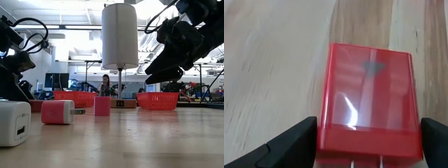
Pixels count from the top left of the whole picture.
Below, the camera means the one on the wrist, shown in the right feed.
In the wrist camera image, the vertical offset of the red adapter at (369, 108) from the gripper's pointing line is 1.6 cm up.
